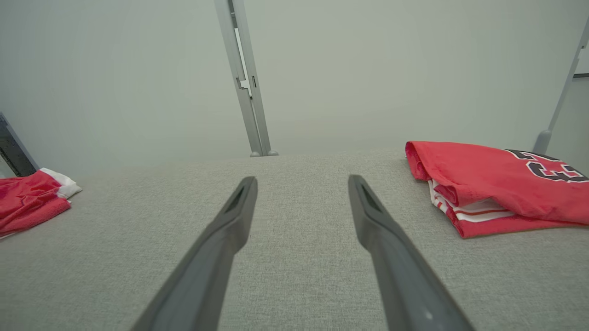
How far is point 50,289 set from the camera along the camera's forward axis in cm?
24.5

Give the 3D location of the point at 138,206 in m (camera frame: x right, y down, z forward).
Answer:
(-0.255, 0.069, 0.366)

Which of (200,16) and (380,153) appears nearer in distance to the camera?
(380,153)

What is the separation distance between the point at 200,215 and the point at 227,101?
0.531 metres

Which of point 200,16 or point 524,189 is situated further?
point 200,16

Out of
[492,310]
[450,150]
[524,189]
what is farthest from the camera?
[450,150]

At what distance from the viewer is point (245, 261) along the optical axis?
24.6cm

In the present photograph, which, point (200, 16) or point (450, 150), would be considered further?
point (200, 16)

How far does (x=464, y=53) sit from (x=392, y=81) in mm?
207

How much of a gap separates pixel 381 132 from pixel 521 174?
50.3cm

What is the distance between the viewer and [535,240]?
8.92 inches

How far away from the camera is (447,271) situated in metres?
0.209

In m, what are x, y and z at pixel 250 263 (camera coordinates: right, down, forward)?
(-0.047, 0.106, 0.242)

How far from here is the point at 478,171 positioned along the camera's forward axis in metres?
0.285

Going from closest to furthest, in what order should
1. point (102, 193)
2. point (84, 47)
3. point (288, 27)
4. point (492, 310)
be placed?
1. point (492, 310)
2. point (102, 193)
3. point (288, 27)
4. point (84, 47)

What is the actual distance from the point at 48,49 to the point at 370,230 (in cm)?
113.2

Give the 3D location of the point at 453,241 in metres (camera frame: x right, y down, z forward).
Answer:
(0.167, 0.082, 0.237)

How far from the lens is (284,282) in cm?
21.9

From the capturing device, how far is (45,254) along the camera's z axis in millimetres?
294

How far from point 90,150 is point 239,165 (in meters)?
0.816

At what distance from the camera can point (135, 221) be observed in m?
0.329

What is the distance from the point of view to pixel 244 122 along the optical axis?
790mm

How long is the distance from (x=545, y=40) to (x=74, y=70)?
1467 mm
